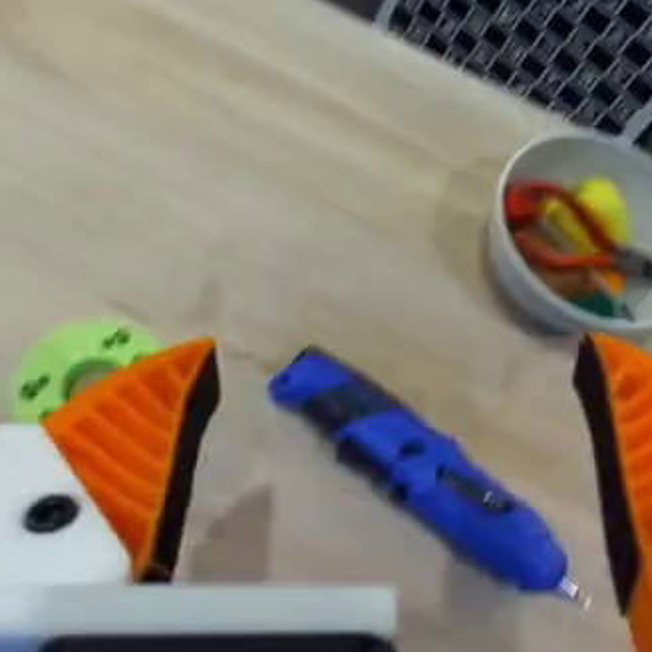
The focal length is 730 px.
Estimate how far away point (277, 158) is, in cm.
52.8
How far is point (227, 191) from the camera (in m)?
0.507
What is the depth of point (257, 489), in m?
0.433
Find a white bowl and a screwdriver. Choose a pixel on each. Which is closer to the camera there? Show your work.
White bowl: at (603, 233), depth ≈ 49.6 cm
Screwdriver: at (424, 468), depth ≈ 42.0 cm
Compare the depths: 42.0 < 49.6
Answer: screwdriver
